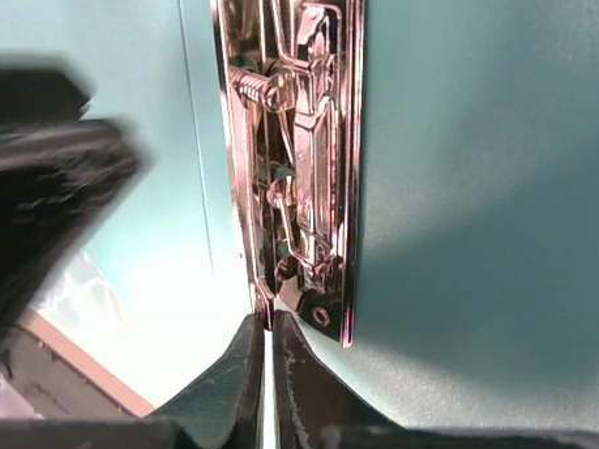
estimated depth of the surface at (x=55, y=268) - 113 millimetres
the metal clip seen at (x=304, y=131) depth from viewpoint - 116 millimetres
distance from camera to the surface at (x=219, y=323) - 182 millimetres
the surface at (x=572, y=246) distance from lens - 93 millimetres
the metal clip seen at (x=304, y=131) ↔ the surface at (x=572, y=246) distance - 59 millimetres
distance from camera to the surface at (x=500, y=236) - 101 millimetres
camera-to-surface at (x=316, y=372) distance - 96 millimetres
